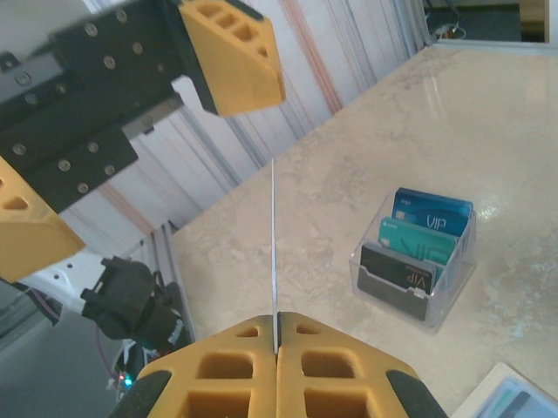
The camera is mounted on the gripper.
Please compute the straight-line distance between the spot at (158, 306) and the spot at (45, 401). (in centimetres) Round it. approximately 29 cm
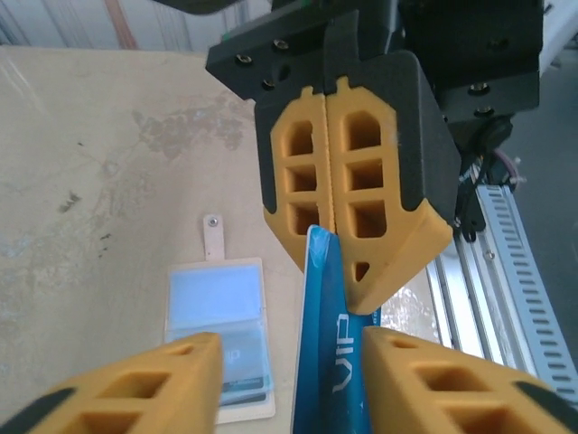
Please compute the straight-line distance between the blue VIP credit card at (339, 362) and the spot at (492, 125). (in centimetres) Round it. approximately 35 cm
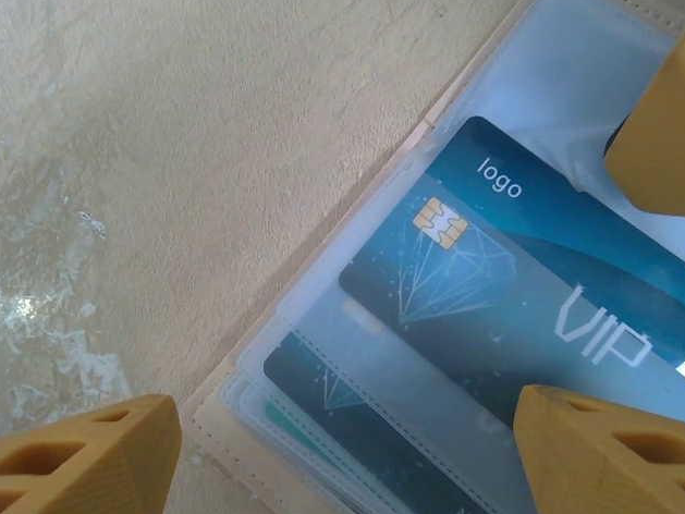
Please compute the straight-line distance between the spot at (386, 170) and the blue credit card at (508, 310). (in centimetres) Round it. approximately 5 cm
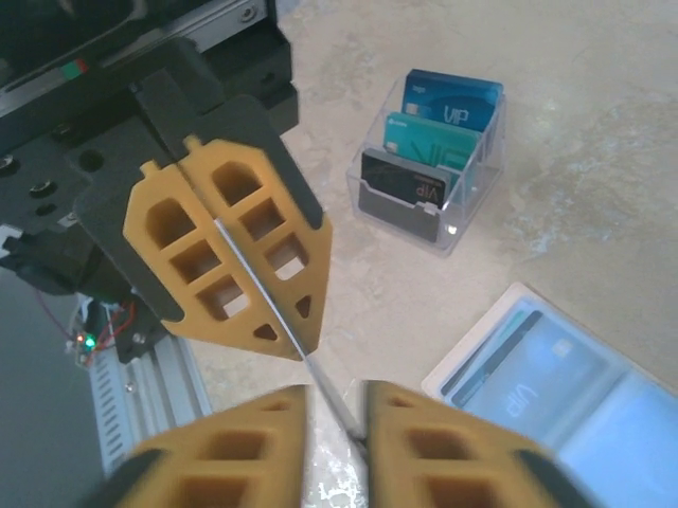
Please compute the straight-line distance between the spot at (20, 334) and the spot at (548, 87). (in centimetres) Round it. approximately 71 cm
